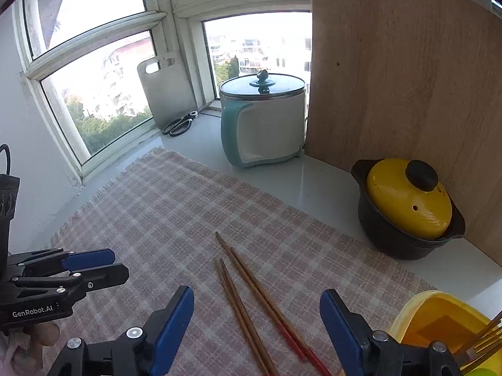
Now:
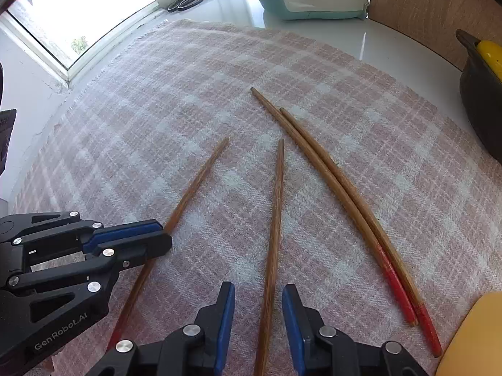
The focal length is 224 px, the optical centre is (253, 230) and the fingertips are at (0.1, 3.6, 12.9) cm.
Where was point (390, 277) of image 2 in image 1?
[286, 336]
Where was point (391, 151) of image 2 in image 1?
[292, 268]
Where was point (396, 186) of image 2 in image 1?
[293, 288]
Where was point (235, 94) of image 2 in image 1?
[206, 234]
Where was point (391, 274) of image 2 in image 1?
[286, 334]
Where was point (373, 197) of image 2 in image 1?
[277, 295]
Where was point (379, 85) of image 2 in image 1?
[294, 223]
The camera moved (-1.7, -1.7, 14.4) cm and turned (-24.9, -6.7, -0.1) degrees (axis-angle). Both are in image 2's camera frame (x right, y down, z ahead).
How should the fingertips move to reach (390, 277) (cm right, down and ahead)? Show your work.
In image 1: (286, 336)
Lens distortion: too large to triangulate
Depth ≈ 11.5 cm
Right of the camera ≈ 8.3 cm
Down from the camera ≈ 2.9 cm
From the fingertips = (right, down, depth) - fingertips = (8.3, 2.9, 11.5) - (0.1, 3.6, 12.9) = (8.2, -0.7, -1.4) cm
Between the fingers? no
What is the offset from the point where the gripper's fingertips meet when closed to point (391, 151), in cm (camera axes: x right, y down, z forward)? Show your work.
In image 1: (292, 268)
Lens distortion: too large to triangulate
Depth ≈ 13.7 cm
Right of the camera ≈ 10.3 cm
Down from the camera ≈ -5.9 cm
From the fingertips = (right, down, depth) - fingertips = (10.3, -5.9, 13.7) - (0.1, 3.6, 12.9) = (10.2, -9.5, 0.8) cm
Between the fingers? no
